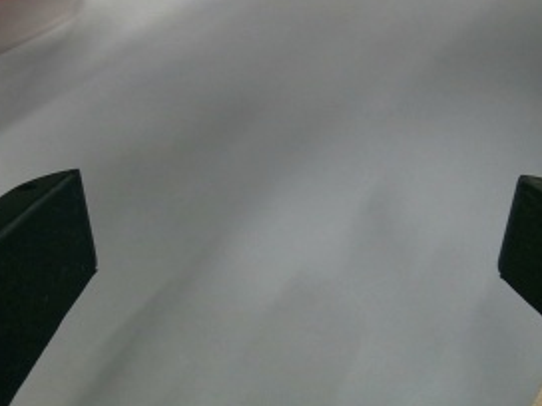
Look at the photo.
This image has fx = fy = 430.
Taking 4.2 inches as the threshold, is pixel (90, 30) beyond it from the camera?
yes
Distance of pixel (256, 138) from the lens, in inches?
6.2
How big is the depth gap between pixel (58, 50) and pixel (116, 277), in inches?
1.7
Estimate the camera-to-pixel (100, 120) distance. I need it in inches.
6.1
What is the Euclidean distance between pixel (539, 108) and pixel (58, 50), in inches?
7.7
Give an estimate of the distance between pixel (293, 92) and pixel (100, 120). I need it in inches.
2.9
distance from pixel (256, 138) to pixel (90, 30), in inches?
3.5
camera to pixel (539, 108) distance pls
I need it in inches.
6.9
